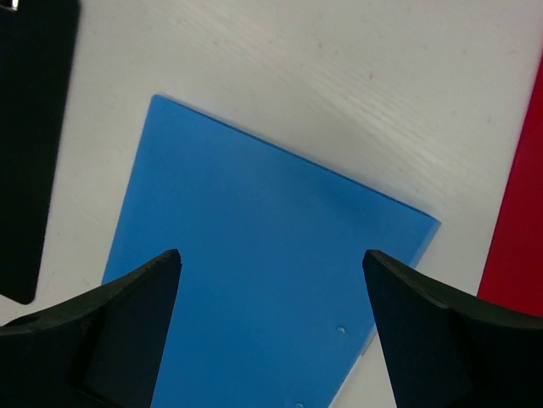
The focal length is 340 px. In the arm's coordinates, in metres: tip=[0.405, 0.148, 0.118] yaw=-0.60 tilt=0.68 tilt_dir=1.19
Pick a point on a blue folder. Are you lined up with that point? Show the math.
Blue folder: pixel (272, 231)
Spot straight below the gripper: (299, 207)
Error right in the picture ~ -0.023 m
Error up in the picture ~ -0.020 m
Picture right, in the arm's axes = (cos(yaw), sin(yaw)) = (cos(-0.60), sin(-0.60)) = (0.825, -0.565)
Picture up, in the arm's axes = (-sin(yaw), cos(yaw)) = (0.565, 0.825)
Move = error right * picture right + error up * picture up = -0.023 * (0.825, -0.565) + (-0.020) * (0.565, 0.825) = (-0.030, -0.004) m
Goal = tip + move = (0.405, 0.148) + (-0.030, -0.004) = (0.375, 0.144) m
Length of the move = sqrt((-0.030)**2 + (-0.004)**2) = 0.030 m
Lined up (within 0.02 m)? 0.030 >= 0.02, so no
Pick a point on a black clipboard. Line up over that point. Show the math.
Black clipboard: pixel (38, 29)
Spot straight below the gripper: (299, 207)
Error right in the picture ~ -0.223 m
Error up in the picture ~ 0.149 m
Picture right, in the arm's axes = (cos(yaw), sin(yaw)) = (cos(-0.60), sin(-0.60)) = (0.825, -0.565)
Picture up, in the arm's axes = (-sin(yaw), cos(yaw)) = (0.565, 0.825)
Move = error right * picture right + error up * picture up = -0.223 * (0.825, -0.565) + 0.149 * (0.565, 0.825) = (-0.100, 0.249) m
Goal = tip + move = (0.405, 0.148) + (-0.100, 0.249) = (0.305, 0.397) m
Length of the move = sqrt((-0.100)**2 + 0.249**2) = 0.268 m
Lined up to begin with (within 0.02 m)? 0.268 >= 0.02, so no
